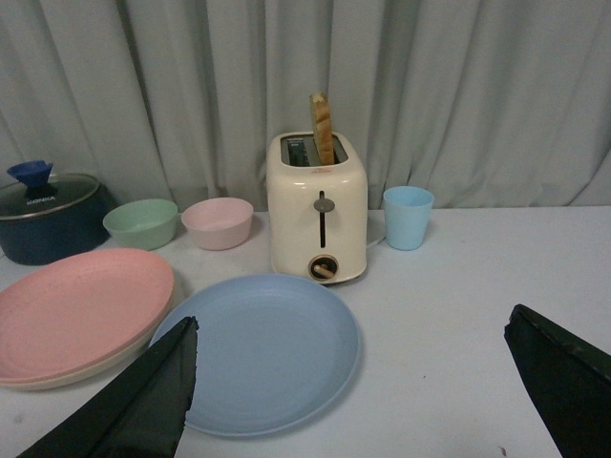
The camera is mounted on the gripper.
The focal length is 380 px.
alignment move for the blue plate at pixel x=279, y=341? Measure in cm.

Left by 4 cm / down by 25 cm

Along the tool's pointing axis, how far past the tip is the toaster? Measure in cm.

33 cm

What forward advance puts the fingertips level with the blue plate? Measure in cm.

24 cm

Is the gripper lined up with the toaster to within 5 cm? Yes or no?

No

